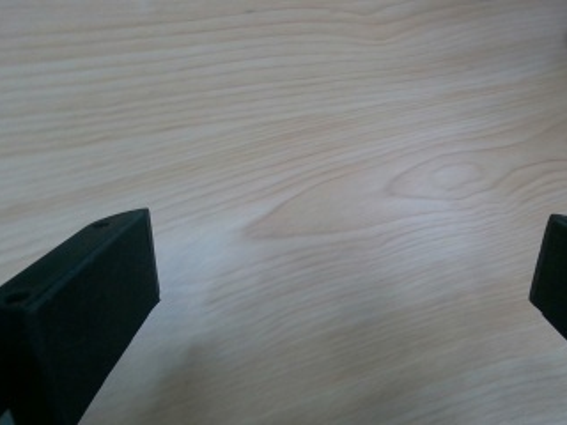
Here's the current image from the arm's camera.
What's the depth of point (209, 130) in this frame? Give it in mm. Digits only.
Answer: 162
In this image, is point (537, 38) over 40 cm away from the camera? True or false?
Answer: False
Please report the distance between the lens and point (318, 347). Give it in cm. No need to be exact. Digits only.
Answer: 11
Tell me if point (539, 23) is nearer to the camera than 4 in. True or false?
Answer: False
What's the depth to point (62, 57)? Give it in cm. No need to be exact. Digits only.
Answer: 18
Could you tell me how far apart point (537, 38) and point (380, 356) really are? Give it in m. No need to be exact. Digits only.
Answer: 0.22
